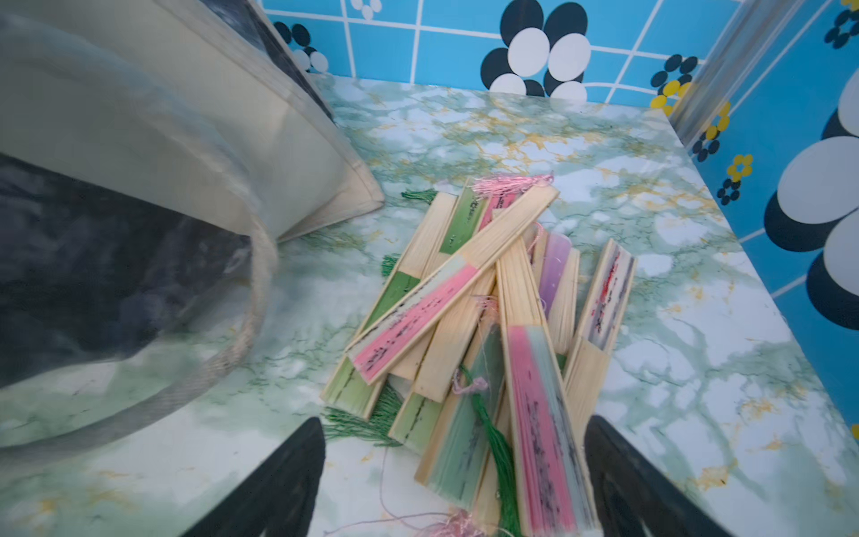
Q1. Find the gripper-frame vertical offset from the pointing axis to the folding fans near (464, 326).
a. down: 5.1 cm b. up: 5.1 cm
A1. a

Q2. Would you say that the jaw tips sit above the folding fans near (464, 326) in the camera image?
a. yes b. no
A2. b

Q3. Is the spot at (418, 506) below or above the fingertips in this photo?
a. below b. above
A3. a

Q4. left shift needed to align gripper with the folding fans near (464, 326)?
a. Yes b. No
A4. b

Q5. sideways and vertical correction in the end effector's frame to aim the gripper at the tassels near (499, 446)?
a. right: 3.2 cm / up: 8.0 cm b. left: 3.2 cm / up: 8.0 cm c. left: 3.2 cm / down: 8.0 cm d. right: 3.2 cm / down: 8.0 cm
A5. d

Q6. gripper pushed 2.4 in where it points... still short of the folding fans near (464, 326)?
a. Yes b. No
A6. a

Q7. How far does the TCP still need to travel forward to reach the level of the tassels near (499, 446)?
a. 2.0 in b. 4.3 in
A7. a

